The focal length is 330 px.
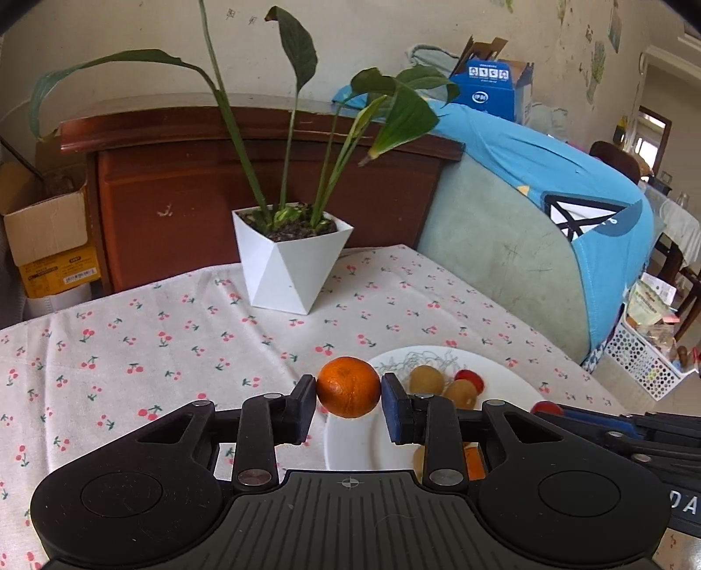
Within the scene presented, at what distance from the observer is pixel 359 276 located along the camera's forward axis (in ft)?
1.30

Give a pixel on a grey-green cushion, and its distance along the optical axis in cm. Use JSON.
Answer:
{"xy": [504, 241], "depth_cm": 41.8}

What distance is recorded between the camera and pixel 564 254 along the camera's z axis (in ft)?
1.15

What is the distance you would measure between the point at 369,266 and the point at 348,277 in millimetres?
40

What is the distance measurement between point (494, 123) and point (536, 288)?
242 millimetres

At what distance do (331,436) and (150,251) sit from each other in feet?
0.78

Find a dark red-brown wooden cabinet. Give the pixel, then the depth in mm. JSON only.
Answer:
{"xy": [184, 193], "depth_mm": 260}

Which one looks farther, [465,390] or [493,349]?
[493,349]

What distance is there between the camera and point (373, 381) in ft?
0.47

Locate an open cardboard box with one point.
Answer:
(44, 228)

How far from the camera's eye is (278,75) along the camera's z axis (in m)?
0.57

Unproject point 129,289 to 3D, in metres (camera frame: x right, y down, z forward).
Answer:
(-0.225, -0.014, 0.276)

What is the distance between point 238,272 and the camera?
340 mm

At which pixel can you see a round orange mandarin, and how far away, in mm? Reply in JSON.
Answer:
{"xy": [348, 393], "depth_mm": 138}

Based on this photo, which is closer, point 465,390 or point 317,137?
point 465,390

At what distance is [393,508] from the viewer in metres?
0.05

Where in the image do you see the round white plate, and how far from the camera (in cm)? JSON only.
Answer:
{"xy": [351, 443], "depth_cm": 19.5}

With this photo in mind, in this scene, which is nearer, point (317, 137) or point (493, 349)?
point (317, 137)

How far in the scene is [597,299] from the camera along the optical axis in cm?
32.4

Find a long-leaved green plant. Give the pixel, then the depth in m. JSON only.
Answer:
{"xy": [291, 214], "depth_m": 0.276}

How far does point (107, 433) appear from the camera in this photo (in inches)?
6.26

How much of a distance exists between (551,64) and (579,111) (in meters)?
0.52

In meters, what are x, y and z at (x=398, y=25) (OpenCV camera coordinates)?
(0.119, -0.715, 0.611)
